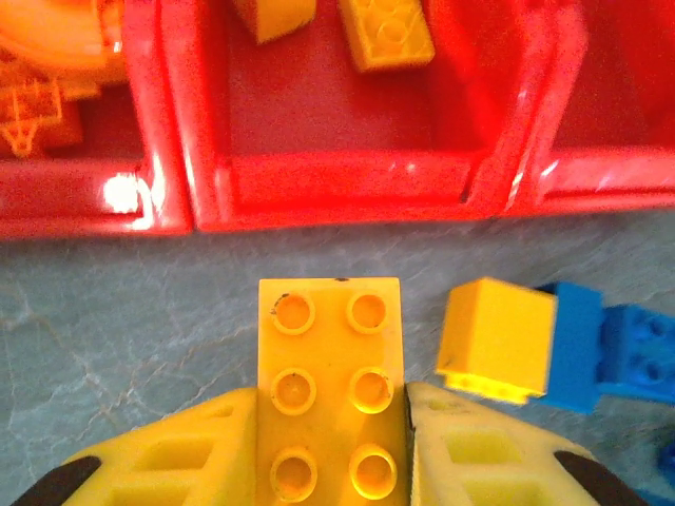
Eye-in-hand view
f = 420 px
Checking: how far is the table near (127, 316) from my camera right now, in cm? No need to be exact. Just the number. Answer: 17
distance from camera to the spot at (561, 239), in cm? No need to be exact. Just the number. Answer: 20
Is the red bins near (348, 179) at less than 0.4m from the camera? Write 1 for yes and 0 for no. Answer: 1
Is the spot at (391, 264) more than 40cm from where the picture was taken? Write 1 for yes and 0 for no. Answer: 0
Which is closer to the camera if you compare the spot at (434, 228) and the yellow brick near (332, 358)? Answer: yellow brick near (332, 358)
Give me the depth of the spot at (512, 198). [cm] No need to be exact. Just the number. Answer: 16
